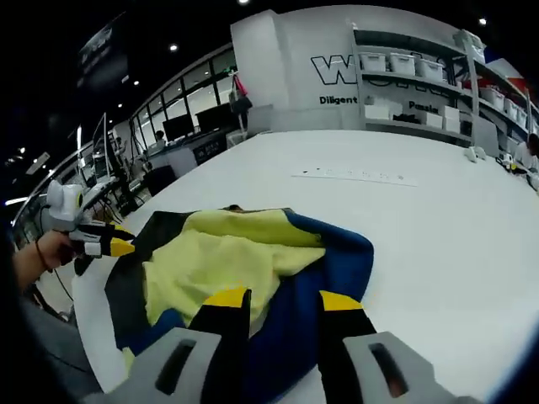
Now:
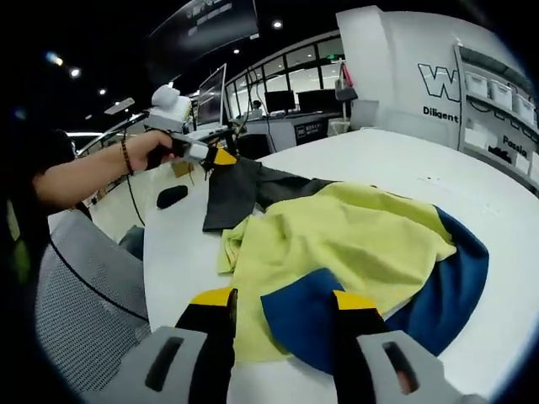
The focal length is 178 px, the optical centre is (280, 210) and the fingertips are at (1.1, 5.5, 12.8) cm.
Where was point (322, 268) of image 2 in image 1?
[169, 308]
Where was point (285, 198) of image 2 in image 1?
[161, 243]
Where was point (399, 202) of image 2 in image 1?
[243, 219]
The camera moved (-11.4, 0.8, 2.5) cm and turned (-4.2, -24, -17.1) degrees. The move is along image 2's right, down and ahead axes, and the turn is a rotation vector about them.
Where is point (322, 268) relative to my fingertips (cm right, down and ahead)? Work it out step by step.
Match in image 1: (169, 308)
Lens distortion: too large to triangulate
Depth by eye ≈ 16.7 cm
Right of the camera ≈ 4.2 cm
Down from the camera ≈ 5.7 cm
Offset = (right, down, depth) − fingertips = (4.2, 5.7, 16.7) − (1.1, 5.5, 12.8) = (3.1, 0.2, 3.9) cm
Is that point where the fingertips would close? no
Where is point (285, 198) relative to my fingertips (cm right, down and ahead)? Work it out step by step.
Match in image 1: (161, 243)
Lens distortion: too large to triangulate
Depth by eye ≈ 32.1 cm
Right of the camera ≈ 0.8 cm
Down from the camera ≈ -2.3 cm
Offset = (right, down, depth) − fingertips = (0.8, -2.3, 32.1) − (1.1, 5.5, 12.8) = (-0.3, -7.8, 19.3) cm
Is that point where the fingertips would close? no
